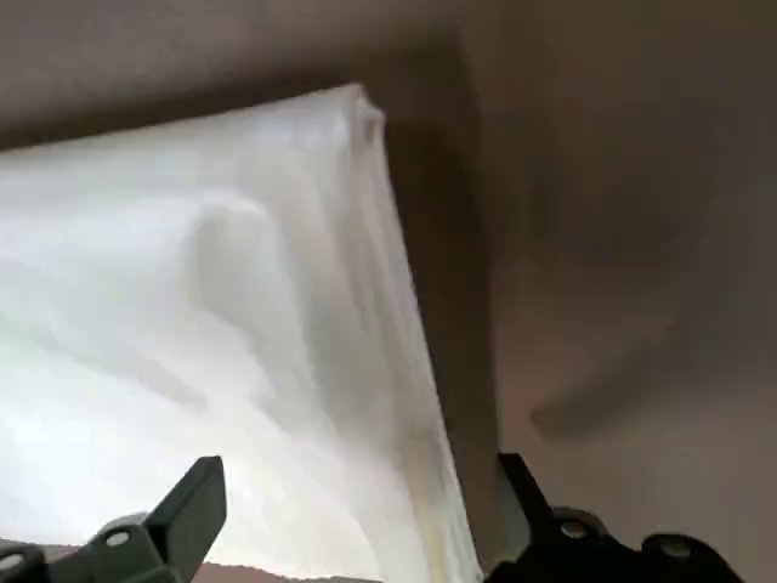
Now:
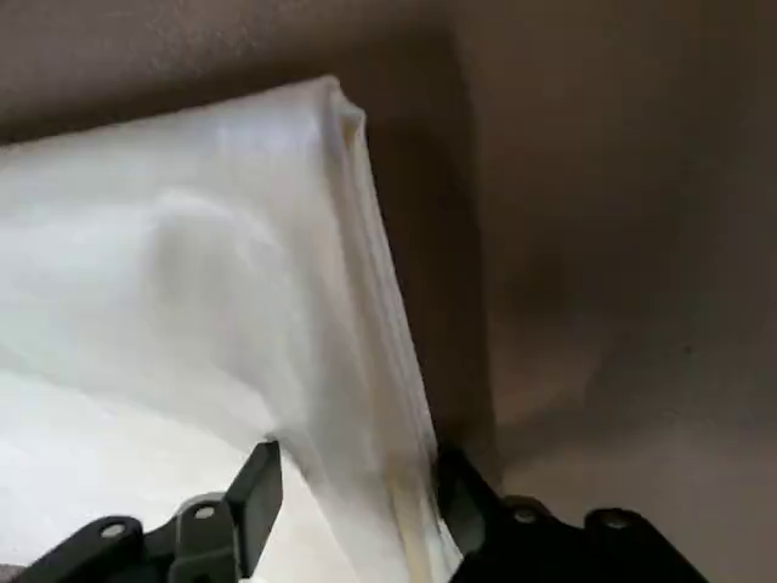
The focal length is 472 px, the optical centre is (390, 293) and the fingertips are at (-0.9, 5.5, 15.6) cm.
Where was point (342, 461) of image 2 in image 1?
[353, 429]
